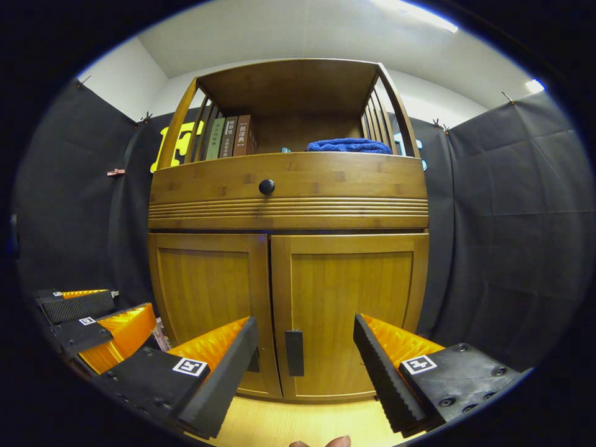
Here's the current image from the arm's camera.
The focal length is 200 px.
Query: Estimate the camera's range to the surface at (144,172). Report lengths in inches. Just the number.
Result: 27.9
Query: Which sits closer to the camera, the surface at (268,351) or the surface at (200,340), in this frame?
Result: surface at (200,340)
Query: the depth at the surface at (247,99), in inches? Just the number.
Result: 25.8
